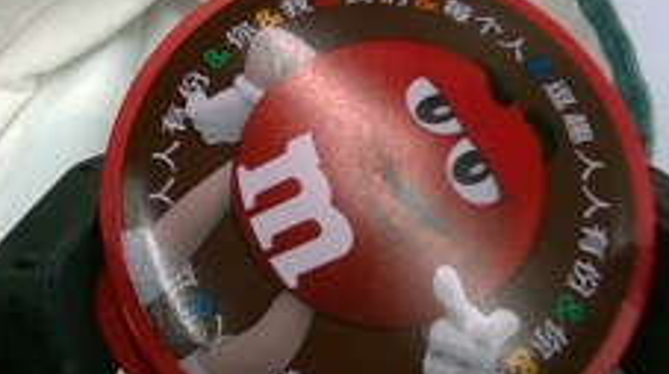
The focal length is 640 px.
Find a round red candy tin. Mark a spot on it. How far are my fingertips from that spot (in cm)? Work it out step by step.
Where the fingertips would meet: pixel (353, 184), depth: about 11.2 cm
Round red candy tin: pixel (372, 216), depth: about 7.2 cm
Forward = object depth - fingertip depth = 7.2 - 11.2 = -4.0 cm
Right of the fingertips: about -0.1 cm
Down from the fingertips: about 0.1 cm
Total distance = sqrt(forward^2 + right^2 + down^2) = sqrt((-4.0)^2 + (-0.1)^2 + 0.1^2) = 4.0 cm
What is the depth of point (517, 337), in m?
0.07
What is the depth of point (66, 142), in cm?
22.1
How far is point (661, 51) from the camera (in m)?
0.31
